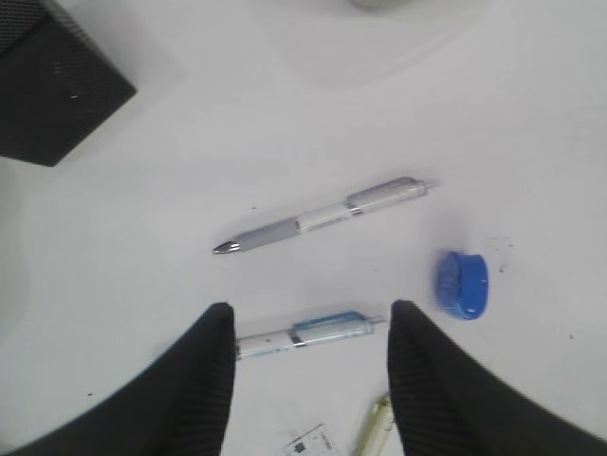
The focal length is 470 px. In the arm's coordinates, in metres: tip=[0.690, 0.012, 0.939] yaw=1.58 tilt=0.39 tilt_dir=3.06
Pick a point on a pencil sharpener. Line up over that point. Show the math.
Pencil sharpener: pixel (461, 282)
Where the gripper would land: (298, 267)
Error right in the picture: about 0.092 m
Error up in the picture: about -0.005 m
Picture right, in the arm's axes = (cos(yaw), sin(yaw)) = (cos(1.58), sin(1.58)) = (-0.009, 1.000)
Picture up, in the arm's axes = (-sin(yaw), cos(yaw)) = (-1.000, -0.009)
Move = error right * picture right + error up * picture up = 0.092 * (-0.009, 1.000) + (-0.005) * (-1.000, -0.009) = (0.004, 0.092) m
Goal = tip + move = (0.690, 0.012) + (0.004, 0.092) = (0.694, 0.104) m
Distance to move = sqrt(0.004^2 + 0.092^2) = 0.092 m
Already lined up (within 0.02 m)? 0.092 >= 0.02, so no
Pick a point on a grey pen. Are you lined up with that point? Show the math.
Grey pen: pixel (323, 215)
Where the gripper would land: (298, 267)
Error right in the picture: about 0.015 m
Error up in the picture: about 0.034 m
Picture right, in the arm's axes = (cos(yaw), sin(yaw)) = (cos(1.58), sin(1.58)) = (-0.009, 1.000)
Picture up, in the arm's axes = (-sin(yaw), cos(yaw)) = (-1.000, -0.009)
Move = error right * picture right + error up * picture up = 0.015 * (-0.009, 1.000) + 0.034 * (-1.000, -0.009) = (-0.034, 0.015) m
Goal = tip + move = (0.690, 0.012) + (-0.034, 0.015) = (0.656, 0.027) m
Distance to move = sqrt((-0.034)^2 + 0.015^2) = 0.037 m
Lined up (within 0.02 m)? 0.037 >= 0.02, so no
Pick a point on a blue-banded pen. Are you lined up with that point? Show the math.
Blue-banded pen: pixel (308, 332)
Where the gripper would land: (298, 267)
Error right in the picture: about 0.007 m
Error up in the picture: about -0.039 m
Picture right, in the arm's axes = (cos(yaw), sin(yaw)) = (cos(1.58), sin(1.58)) = (-0.009, 1.000)
Picture up, in the arm's axes = (-sin(yaw), cos(yaw)) = (-1.000, -0.009)
Move = error right * picture right + error up * picture up = 0.007 * (-0.009, 1.000) + (-0.039) * (-1.000, -0.009) = (0.039, 0.007) m
Goal = tip + move = (0.690, 0.012) + (0.039, 0.007) = (0.729, 0.019) m
Distance to move = sqrt(0.039^2 + 0.007^2) = 0.040 m
Lined up (within 0.02 m)? 0.040 >= 0.02, so no
